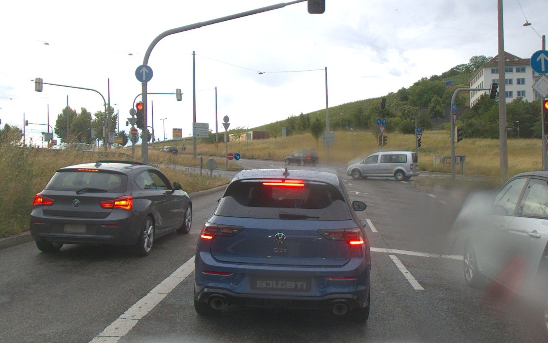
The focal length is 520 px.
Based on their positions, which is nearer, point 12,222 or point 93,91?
point 12,222

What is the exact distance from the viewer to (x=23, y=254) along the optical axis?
841cm

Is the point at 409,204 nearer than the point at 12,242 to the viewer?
No

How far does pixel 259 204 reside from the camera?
4.87 meters

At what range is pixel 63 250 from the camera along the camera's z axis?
792 centimetres

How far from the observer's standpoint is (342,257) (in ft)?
15.3

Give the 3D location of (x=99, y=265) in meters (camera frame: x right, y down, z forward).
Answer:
(-2.56, 1.31, 7.82)

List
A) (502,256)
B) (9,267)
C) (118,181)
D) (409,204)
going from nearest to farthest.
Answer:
1. (502,256)
2. (9,267)
3. (118,181)
4. (409,204)

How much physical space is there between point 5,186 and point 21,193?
38cm

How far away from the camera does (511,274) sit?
566 centimetres

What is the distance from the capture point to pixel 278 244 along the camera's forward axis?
4691 mm

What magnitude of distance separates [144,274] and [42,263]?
1.78 meters

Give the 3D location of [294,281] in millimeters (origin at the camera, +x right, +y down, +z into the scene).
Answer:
(178, 916, 4599)

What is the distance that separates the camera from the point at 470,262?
23.4ft

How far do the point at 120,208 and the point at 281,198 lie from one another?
3859 mm

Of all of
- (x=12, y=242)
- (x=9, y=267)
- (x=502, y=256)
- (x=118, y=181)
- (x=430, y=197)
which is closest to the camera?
(x=502, y=256)

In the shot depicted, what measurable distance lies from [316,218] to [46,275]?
4.33m

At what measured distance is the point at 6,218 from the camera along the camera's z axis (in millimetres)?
9555

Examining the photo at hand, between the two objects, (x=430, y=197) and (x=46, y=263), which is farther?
(x=430, y=197)

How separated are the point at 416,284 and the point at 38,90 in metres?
39.6

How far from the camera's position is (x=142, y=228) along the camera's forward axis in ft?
27.4

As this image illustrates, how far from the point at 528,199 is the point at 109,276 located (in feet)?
17.7

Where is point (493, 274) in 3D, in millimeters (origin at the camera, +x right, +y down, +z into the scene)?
(2711, 1212, 6407)
